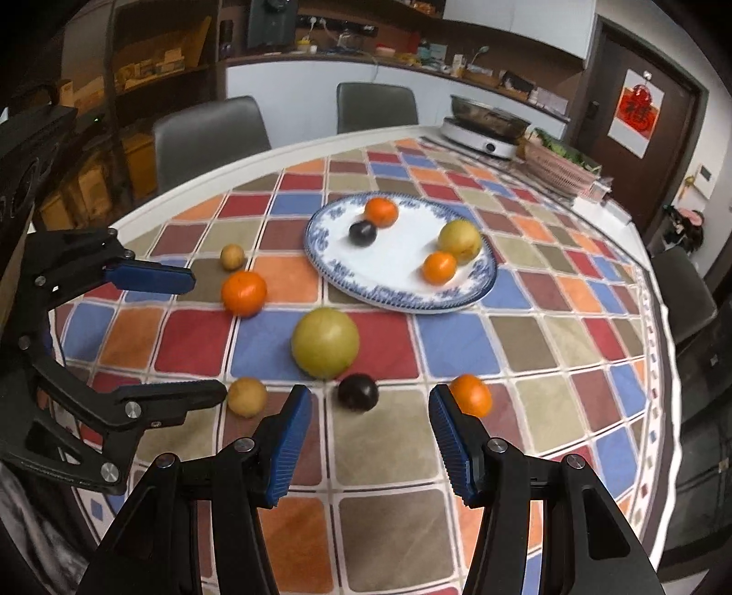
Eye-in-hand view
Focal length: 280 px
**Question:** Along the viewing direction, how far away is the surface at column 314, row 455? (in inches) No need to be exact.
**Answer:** The distance between the lens and the surface at column 314, row 455 is 6 in.

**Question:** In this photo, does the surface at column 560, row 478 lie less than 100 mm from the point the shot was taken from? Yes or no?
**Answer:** Yes

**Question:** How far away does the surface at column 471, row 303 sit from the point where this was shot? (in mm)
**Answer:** The distance from the camera to the surface at column 471, row 303 is 246 mm.

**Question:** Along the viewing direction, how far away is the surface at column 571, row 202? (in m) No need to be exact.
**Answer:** Relative to the camera, the surface at column 571, row 202 sits at a depth of 0.58 m.

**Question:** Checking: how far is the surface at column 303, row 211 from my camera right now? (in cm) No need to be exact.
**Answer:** The distance between the lens and the surface at column 303, row 211 is 34 cm.

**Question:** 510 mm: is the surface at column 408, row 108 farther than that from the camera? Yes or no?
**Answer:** Yes

